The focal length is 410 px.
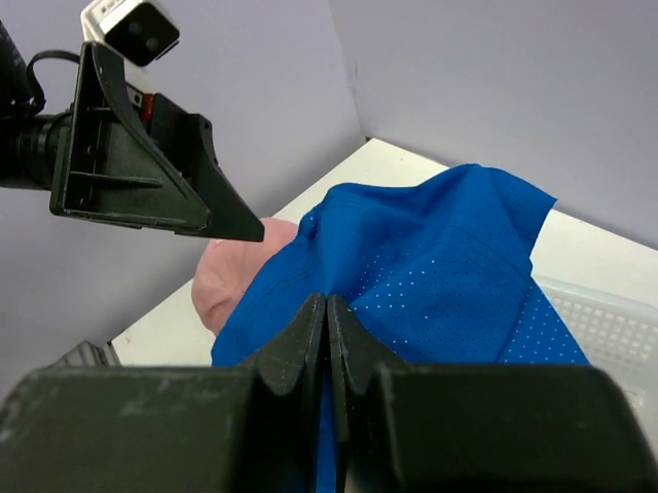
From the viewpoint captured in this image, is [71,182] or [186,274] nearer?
[71,182]

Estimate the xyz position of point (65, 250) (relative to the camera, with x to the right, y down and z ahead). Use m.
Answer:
(-0.440, 0.008, 0.674)

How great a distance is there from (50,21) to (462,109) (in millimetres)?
618

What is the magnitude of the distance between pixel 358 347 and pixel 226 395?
60 millimetres

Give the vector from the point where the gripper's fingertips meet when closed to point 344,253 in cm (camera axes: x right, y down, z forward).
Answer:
(1.0, -1.6, 1.3)

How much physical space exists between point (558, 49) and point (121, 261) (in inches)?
30.02

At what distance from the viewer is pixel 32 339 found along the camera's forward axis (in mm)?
710

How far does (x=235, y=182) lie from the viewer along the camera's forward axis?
2.702 feet

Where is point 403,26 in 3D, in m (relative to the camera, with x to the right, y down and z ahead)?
(0.126, -0.361, 0.662)

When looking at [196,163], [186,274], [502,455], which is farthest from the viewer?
[186,274]

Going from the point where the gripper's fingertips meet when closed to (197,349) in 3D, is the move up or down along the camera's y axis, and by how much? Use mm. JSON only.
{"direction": "down", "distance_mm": 158}

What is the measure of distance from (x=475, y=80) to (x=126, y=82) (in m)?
0.530

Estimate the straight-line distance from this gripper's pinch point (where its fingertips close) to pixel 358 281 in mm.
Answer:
18

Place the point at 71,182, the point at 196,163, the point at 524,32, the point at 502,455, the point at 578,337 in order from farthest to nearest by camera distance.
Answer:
the point at 524,32
the point at 578,337
the point at 196,163
the point at 71,182
the point at 502,455

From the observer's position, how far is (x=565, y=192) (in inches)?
24.76

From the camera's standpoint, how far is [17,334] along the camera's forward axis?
27.20 inches

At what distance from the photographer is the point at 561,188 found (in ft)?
2.066

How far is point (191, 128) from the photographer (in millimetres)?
323

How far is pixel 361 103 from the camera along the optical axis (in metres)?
0.903

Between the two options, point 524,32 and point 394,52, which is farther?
point 394,52

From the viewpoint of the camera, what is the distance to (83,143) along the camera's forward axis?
227 millimetres

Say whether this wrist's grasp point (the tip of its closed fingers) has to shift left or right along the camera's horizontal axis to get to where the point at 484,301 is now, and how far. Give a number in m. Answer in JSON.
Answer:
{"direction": "right", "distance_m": 0.066}

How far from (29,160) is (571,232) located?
677 mm

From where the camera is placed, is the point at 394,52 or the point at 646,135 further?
the point at 394,52

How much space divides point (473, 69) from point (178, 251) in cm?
62.5

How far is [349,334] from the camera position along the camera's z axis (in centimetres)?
10.1

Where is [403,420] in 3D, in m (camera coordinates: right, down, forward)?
(0.006, 0.013, 0.031)
